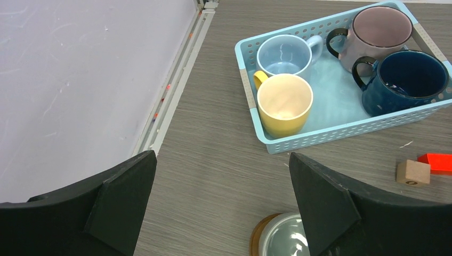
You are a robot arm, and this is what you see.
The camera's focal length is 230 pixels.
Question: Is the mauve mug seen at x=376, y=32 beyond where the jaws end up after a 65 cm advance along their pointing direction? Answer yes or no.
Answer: No.

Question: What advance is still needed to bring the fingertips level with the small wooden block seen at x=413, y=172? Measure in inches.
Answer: The small wooden block seen at x=413, y=172: 3.2 in.

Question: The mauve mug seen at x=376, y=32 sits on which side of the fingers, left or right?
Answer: The mauve mug seen at x=376, y=32? right.

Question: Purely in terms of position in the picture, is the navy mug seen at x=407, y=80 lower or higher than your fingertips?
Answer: In the picture, the navy mug seen at x=407, y=80 appears higher than the fingertips.

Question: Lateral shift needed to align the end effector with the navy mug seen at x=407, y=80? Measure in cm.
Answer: 30.6 cm right, roughly.

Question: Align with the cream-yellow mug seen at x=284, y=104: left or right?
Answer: Right, no doubt.

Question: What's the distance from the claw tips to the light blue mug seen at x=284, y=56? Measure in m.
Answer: Approximately 0.338 m.

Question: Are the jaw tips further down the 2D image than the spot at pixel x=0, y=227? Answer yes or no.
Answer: No.

